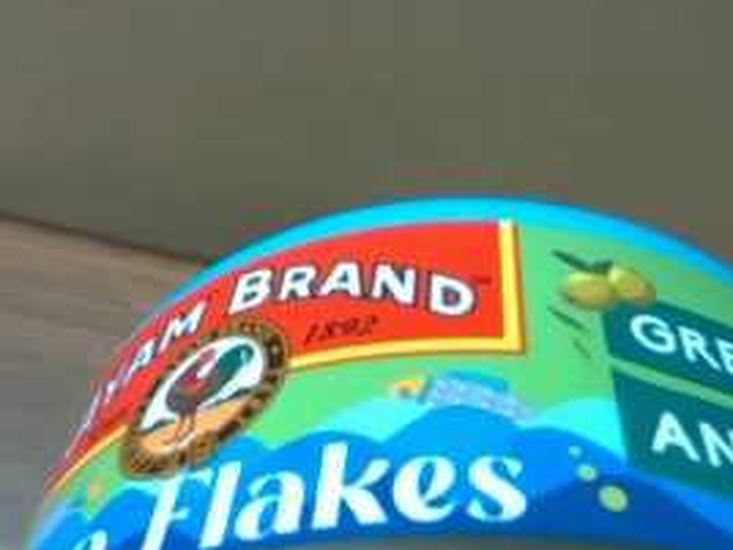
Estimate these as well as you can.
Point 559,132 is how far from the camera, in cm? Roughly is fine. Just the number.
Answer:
22
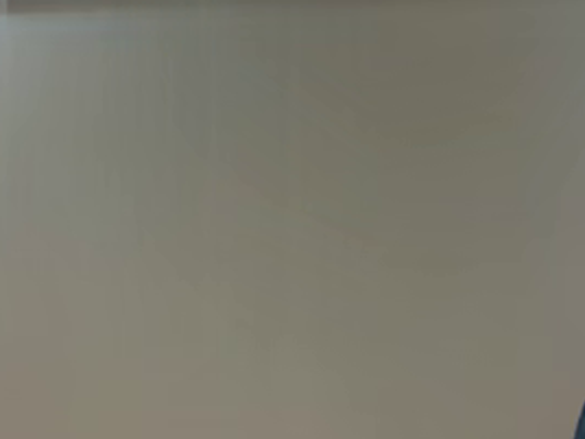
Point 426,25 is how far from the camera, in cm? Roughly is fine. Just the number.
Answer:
75
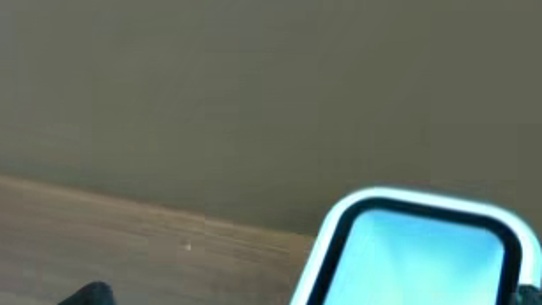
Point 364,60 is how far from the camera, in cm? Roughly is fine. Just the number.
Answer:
31
